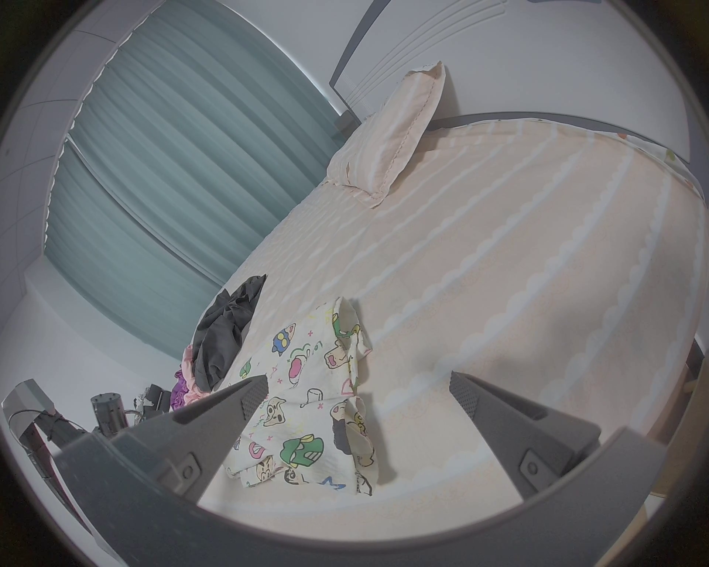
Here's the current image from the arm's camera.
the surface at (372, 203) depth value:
43.5 centimetres.
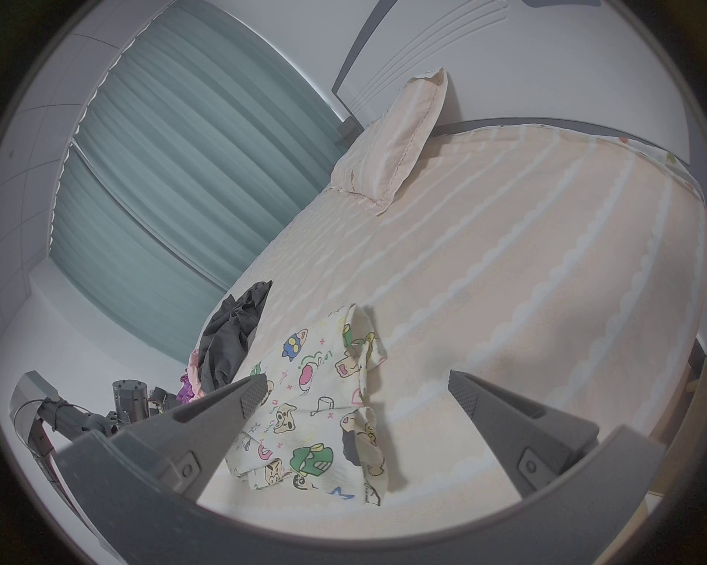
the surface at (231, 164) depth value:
114.0 centimetres.
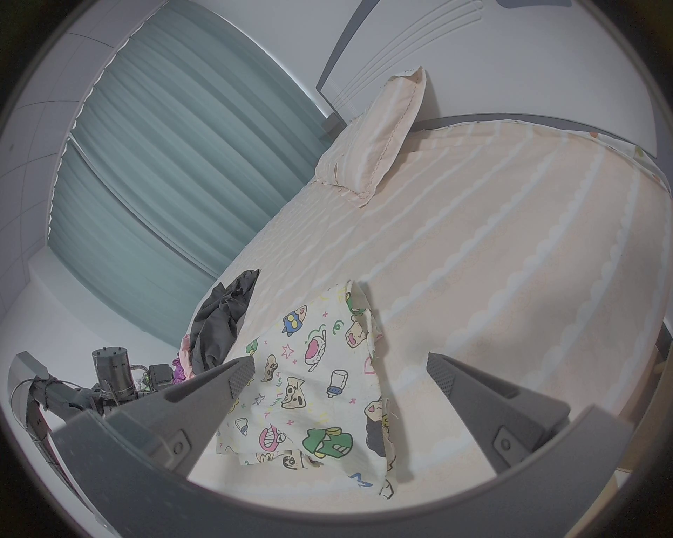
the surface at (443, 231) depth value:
23.3 centimetres.
